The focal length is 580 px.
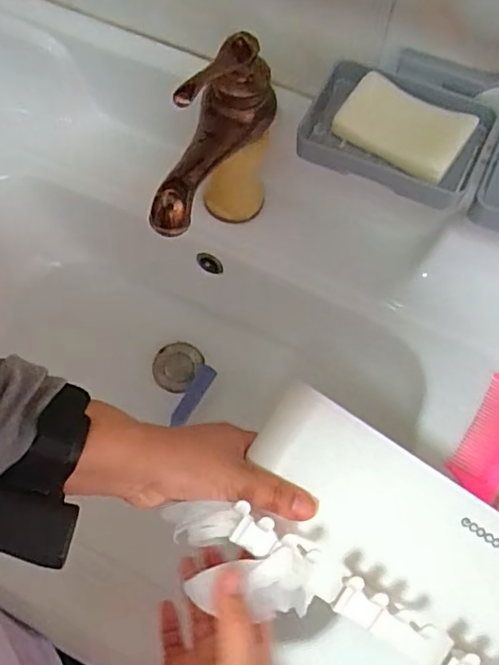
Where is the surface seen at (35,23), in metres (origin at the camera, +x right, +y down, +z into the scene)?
(-0.215, -0.310, 0.583)

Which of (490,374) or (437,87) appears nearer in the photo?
(437,87)

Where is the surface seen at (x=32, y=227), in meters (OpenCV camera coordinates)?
(-0.240, -0.116, 0.634)

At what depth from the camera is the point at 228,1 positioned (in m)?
0.48

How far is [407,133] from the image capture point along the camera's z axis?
0.41 metres

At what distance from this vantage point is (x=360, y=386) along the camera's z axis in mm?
579

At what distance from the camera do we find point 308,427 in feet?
1.30

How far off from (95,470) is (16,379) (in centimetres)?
7.3

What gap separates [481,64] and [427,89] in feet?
0.12

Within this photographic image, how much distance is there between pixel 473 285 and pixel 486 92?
0.17 metres

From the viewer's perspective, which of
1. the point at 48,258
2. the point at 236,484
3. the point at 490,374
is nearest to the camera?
the point at 236,484

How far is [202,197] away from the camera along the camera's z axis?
0.58 metres

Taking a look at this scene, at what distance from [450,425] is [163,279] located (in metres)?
0.34

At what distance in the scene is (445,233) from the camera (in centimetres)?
53.9

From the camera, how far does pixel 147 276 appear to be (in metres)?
0.66

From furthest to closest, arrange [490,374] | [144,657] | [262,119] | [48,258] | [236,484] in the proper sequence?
[48,258] > [490,374] > [262,119] > [144,657] > [236,484]

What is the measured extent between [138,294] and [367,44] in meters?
0.36

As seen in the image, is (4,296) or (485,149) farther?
(4,296)

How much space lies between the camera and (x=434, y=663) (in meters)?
0.38

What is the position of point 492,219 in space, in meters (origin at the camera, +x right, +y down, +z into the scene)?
(0.168, -0.078, 0.413)

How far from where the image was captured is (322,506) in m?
0.39

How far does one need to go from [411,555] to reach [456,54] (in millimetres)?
355
